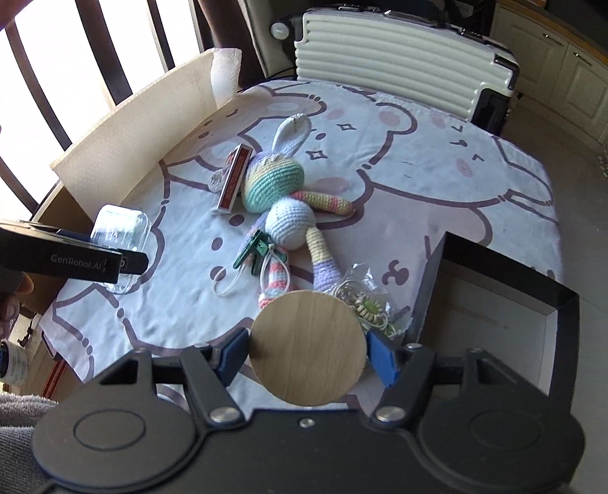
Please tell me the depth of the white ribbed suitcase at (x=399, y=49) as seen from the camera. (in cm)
Roughly 37.2 centimetres

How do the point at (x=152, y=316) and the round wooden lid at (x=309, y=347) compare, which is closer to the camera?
The round wooden lid at (x=309, y=347)

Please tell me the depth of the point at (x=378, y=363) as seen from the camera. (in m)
Roughly 0.109 metres

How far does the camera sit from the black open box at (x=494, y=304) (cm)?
Roughly 27.5 centimetres

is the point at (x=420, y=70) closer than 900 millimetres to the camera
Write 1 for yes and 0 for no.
1

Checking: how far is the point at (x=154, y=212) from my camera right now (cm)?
Roughly 40.1 centimetres

